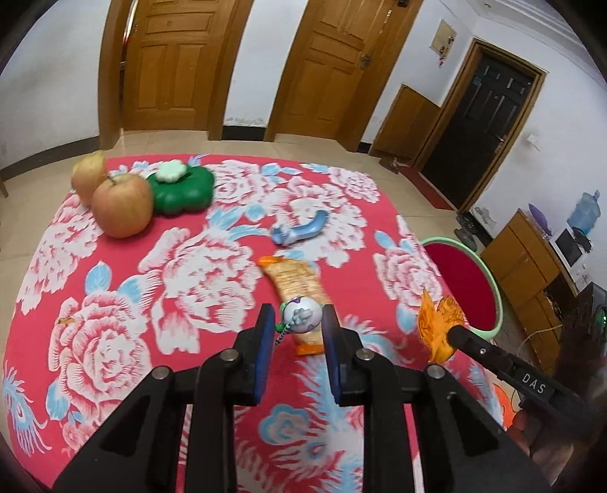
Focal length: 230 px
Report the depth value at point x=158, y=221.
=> Around 0.227 m
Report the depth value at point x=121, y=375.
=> Around 0.117 m
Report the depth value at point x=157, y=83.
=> Around 1.191 m
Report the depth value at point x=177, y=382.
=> Around 0.062 m
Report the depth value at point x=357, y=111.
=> Around 1.954 m
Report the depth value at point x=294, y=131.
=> Around 2.017 m
